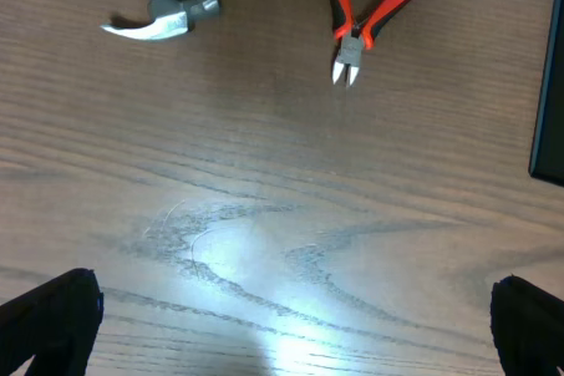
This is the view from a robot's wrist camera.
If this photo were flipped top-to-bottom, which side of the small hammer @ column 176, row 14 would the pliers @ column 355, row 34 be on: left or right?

Right.

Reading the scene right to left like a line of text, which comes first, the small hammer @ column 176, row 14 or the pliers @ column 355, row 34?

The pliers.

